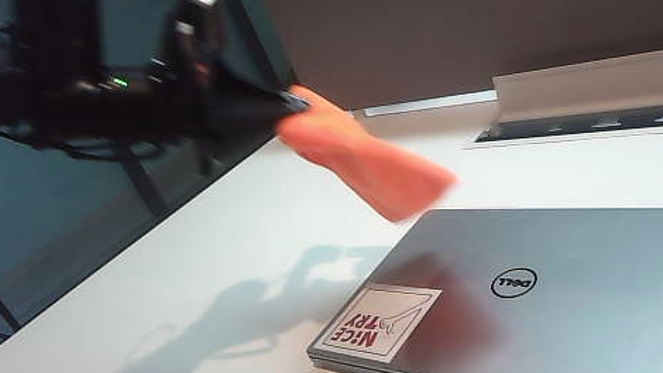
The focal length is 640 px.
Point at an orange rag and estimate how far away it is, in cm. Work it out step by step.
Position in the image: (395, 180)
Edge pixels: (285, 117), (431, 202)
Size in the image = √((431 − 285)² + (202 − 117)²) = 169 px
Real size ≈ 14.3 cm
Depth = focal length × real size / size in the image = 640 × 14.3 / 169 = 54.2 cm
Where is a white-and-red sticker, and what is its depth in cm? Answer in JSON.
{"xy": [382, 314], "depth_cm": 58.2}
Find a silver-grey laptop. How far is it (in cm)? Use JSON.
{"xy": [583, 317], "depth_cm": 48.2}
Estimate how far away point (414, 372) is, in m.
0.502
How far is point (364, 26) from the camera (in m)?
1.037
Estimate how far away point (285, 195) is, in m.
0.991
